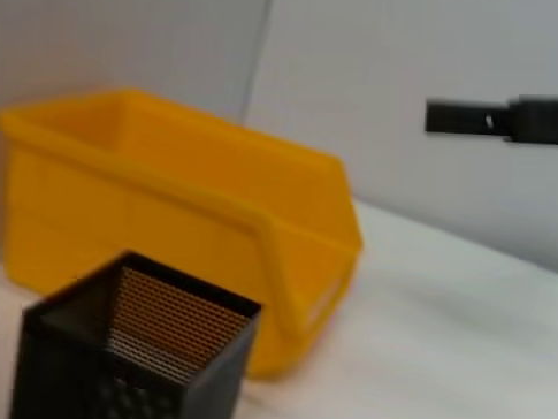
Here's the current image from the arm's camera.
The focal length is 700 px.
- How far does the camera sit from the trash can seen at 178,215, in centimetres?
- around 40.6 centimetres
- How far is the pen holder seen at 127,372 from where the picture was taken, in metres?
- around 0.253 metres
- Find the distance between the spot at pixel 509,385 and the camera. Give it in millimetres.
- around 496 millimetres
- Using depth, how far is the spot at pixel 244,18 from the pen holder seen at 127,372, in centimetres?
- around 53.8 centimetres
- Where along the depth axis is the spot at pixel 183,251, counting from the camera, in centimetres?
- around 41.4 centimetres
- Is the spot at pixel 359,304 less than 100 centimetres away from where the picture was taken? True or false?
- true
